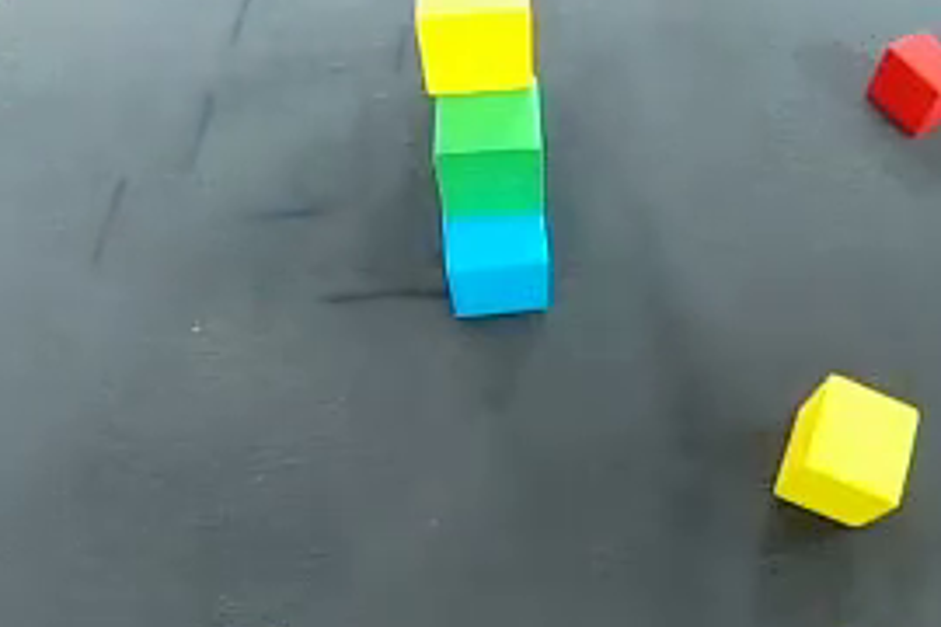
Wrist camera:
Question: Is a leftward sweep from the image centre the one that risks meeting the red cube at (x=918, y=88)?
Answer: No.

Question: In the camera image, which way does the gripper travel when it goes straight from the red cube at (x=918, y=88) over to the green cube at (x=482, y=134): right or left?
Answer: Left.

